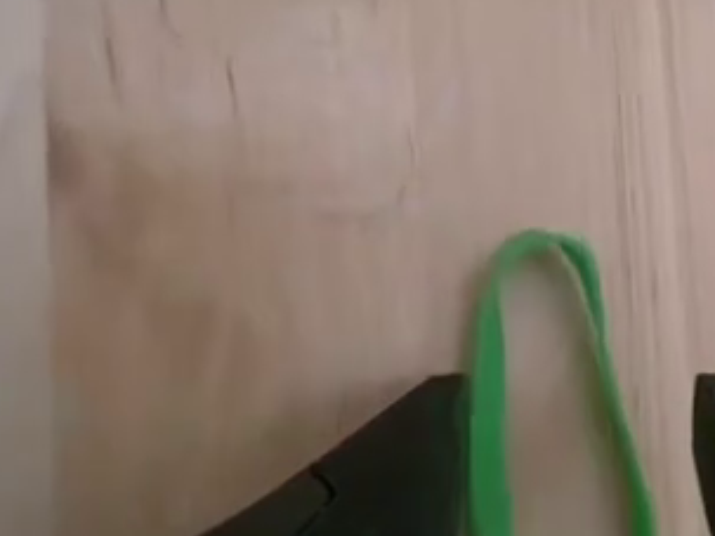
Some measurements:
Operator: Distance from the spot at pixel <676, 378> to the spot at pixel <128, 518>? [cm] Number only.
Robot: 6.9
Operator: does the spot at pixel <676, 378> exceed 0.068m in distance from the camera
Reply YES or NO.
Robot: YES.
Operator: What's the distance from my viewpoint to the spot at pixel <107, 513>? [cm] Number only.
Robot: 8.2
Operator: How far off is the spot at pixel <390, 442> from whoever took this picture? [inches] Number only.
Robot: 3.2
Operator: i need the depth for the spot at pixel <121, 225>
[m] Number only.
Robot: 0.083
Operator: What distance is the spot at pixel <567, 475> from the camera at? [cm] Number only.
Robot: 9.4
